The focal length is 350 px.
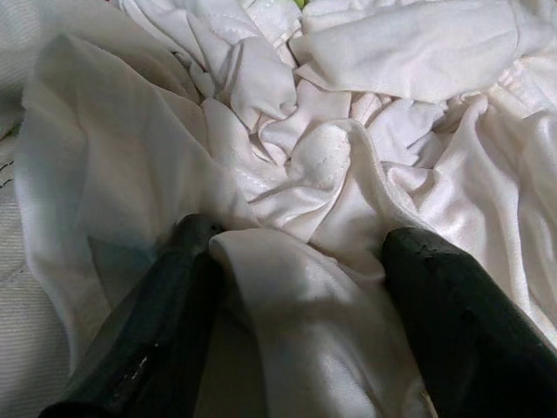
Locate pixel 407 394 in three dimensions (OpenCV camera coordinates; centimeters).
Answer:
(2.8, 4.1, 7.4)

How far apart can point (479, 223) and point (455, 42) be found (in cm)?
5.8

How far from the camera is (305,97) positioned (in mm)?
116

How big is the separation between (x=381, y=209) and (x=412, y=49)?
5.1 centimetres

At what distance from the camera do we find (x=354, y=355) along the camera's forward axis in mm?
73

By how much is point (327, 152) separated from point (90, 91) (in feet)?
0.224

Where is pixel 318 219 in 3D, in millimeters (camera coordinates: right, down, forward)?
(12, 4, 99)

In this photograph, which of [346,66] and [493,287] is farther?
[346,66]

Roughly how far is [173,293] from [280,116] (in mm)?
70

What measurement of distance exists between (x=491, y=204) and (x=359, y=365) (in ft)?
0.223

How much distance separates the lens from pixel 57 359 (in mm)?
76

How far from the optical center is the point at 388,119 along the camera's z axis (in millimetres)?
121

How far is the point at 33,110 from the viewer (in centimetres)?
8.5

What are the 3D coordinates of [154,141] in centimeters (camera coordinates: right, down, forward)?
(-3.3, -1.7, 9.5)

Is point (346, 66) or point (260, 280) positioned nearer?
point (260, 280)

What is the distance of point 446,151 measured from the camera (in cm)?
12.0

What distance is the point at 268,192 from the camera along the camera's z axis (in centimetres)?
10.4

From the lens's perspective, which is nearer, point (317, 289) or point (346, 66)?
point (317, 289)

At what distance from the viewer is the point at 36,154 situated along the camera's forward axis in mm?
87

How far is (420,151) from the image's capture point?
12.3cm

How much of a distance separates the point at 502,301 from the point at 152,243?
0.248ft
